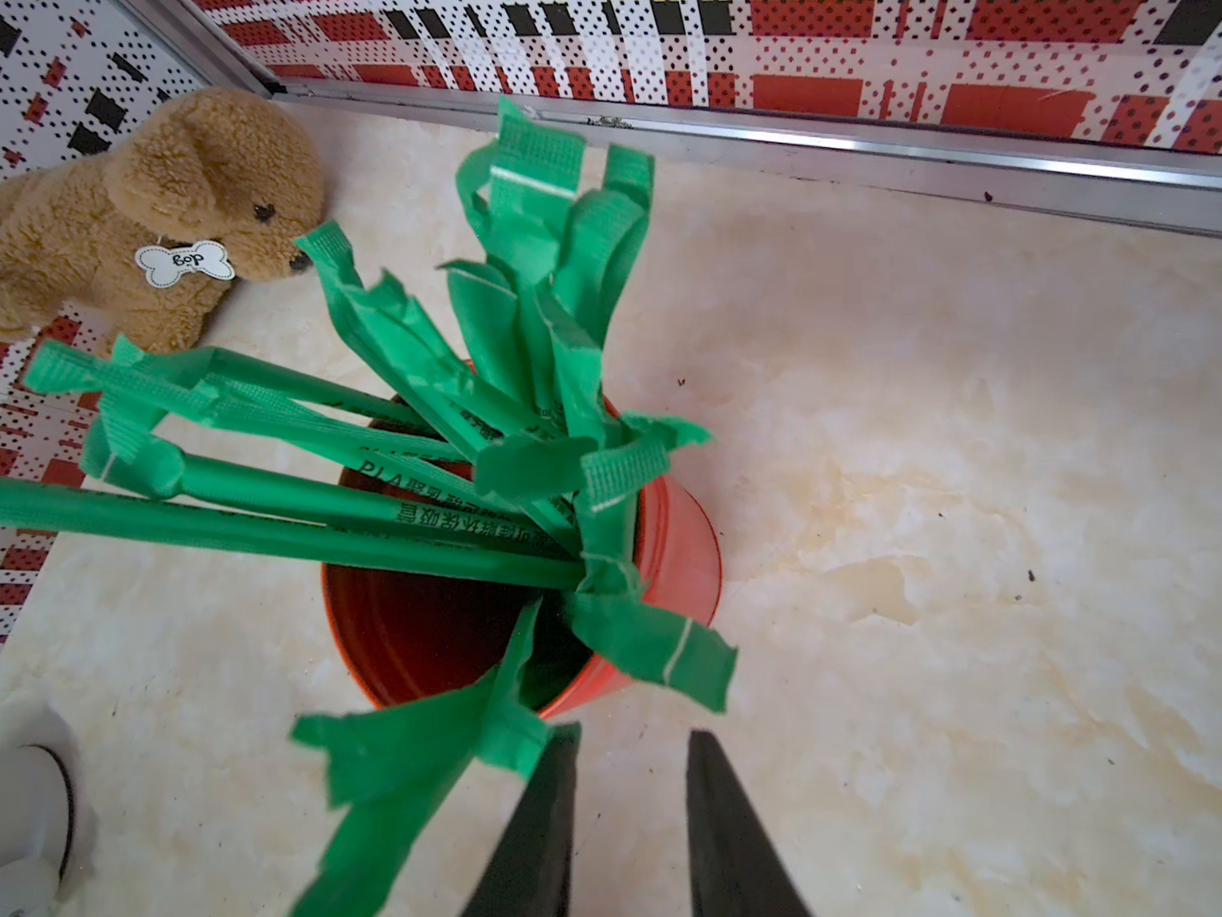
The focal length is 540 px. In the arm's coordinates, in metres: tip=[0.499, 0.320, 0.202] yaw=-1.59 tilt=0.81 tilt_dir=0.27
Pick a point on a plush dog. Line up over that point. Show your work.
Plush dog: at (139, 208)
Where the gripper would land: (728, 695)
Offset right in the picture ≈ -0.316 m
Offset up in the picture ≈ 0.248 m
Picture right, in the arm's axes = (cos(yaw), sin(yaw)) = (cos(-1.59), sin(-1.59)) = (-0.019, -1.000)
Picture up, in the arm's axes = (-sin(yaw), cos(yaw)) = (1.000, -0.019)
Move = offset right × picture right + offset up × picture up = -0.316 × (-0.019, -1.000) + 0.248 × (1.000, -0.019) = (0.254, 0.311) m
New position = tip + move = (0.499, 0.320) + (0.254, 0.311) = (0.753, 0.631) m
Distance to move = √(0.254² + 0.311²) = 0.402 m
Lined up already (within 0.02 m)? 0.402 ≥ 0.02, so no
